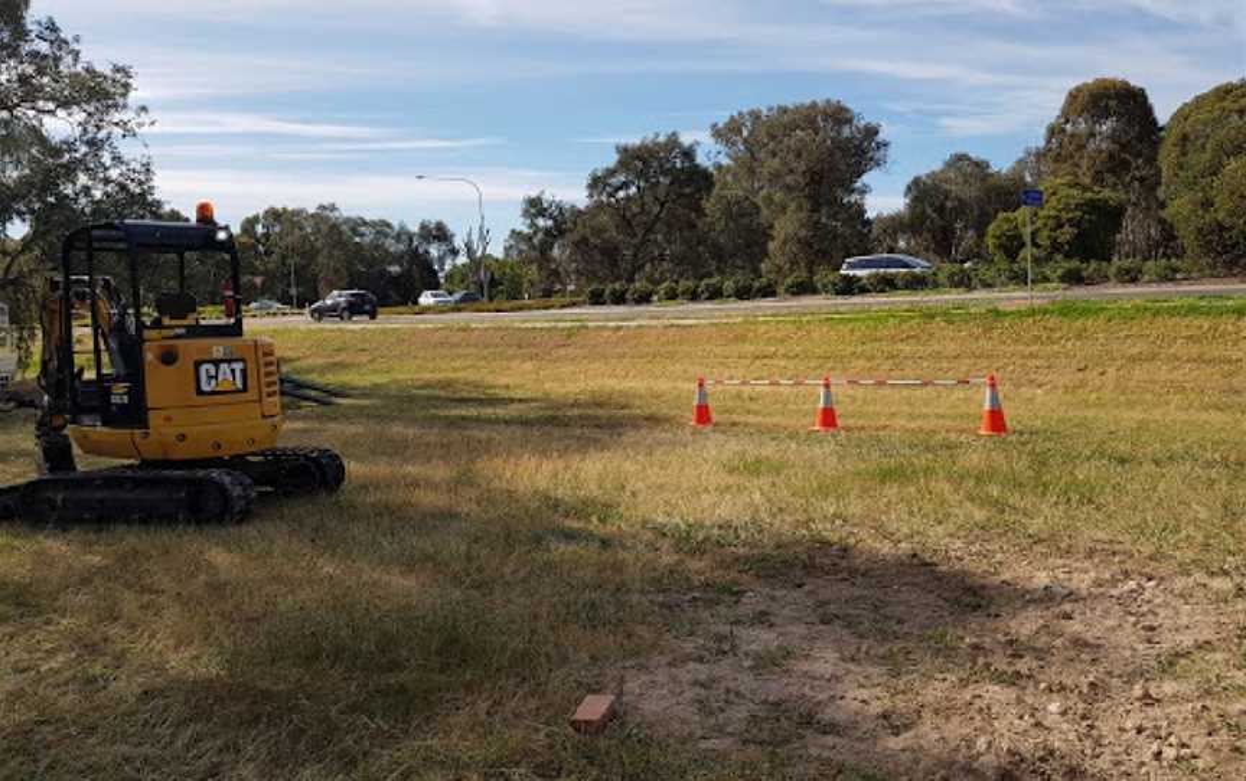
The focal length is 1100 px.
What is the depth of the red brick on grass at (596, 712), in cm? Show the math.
Opposite edges: (573, 712), (614, 712)
Actual size ≈ 18.3 cm
Size in pixels = 614 − 573 = 41 px
Distance from the camera = focal length × actual size ÷ size in pixels = 1100 × 18.3 ÷ 41 = 491.0 cm
